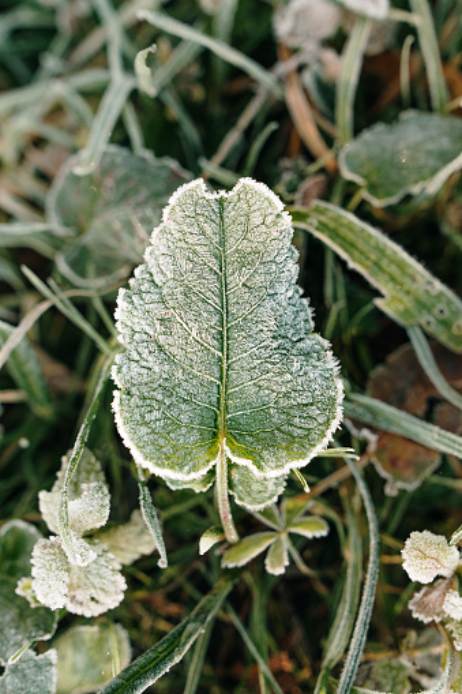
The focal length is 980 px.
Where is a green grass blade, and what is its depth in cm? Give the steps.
Position in the image: (214, 48)
Edges: (141, 10), (282, 92)
Apparent size = sqrt((282 - 141)**2 + (92 - 10)**2) = 163 px
Real size ~ 4.0 cm
Distance = focal length * real size / apparent size = 980 * 4.0 / 163 = 24.0 cm
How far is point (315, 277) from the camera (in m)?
0.24
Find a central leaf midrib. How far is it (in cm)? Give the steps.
Position in the image: (224, 327)
Edges: (221, 199), (221, 442)
Apparent size = 442 - 199 = 243 px
Real size ~ 4.6 cm
Distance = focal length * real size / apparent size = 980 * 4.6 / 243 = 18.6 cm
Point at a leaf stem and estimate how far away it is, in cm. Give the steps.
Position in the image: (225, 498)
Edges: (220, 445), (231, 543)
Apparent size = sqrt((231 - 220)**2 + (543 - 445)**2) = 99 px
Real size ~ 2.0 cm
Distance = focal length * real size / apparent size = 980 * 2.0 / 99 = 19.8 cm
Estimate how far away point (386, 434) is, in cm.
22.6
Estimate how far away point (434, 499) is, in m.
0.24
